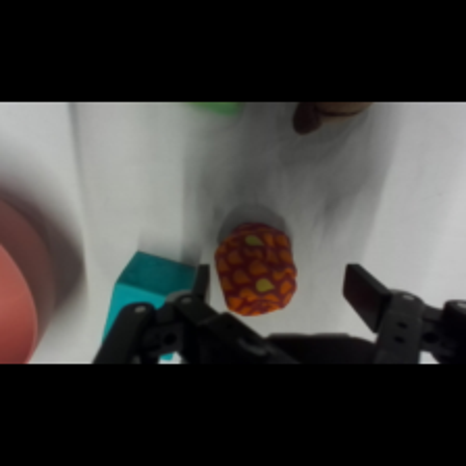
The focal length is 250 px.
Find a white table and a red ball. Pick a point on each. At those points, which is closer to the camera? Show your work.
White table: pixel (146, 177), depth ≈ 19.5 cm
Red ball: pixel (256, 269), depth ≈ 17.0 cm
Comparison: 17.0 < 19.5
Closer: red ball
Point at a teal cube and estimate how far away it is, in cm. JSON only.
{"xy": [152, 281], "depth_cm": 18.4}
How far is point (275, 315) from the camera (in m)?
0.241
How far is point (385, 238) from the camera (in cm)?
21.7
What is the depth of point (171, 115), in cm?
18.2
